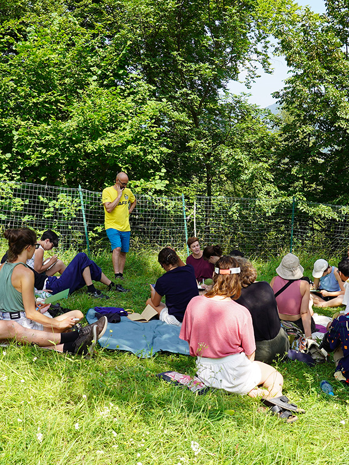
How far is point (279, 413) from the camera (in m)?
3.099
